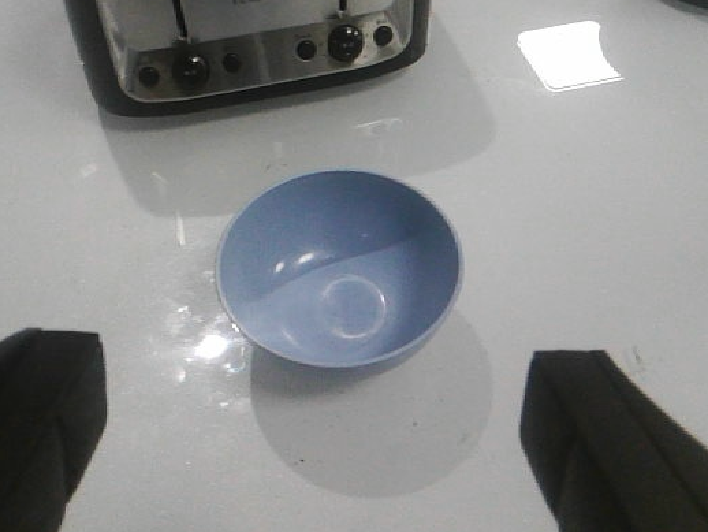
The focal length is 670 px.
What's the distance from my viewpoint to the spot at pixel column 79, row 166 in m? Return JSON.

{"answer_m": 0.491}

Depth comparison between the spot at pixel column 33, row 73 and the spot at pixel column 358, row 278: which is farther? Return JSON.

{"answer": "spot at pixel column 33, row 73"}

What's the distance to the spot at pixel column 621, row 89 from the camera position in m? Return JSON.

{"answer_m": 0.532}

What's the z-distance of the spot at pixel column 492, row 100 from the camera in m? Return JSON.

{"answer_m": 0.528}

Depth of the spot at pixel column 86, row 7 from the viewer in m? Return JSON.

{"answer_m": 0.428}

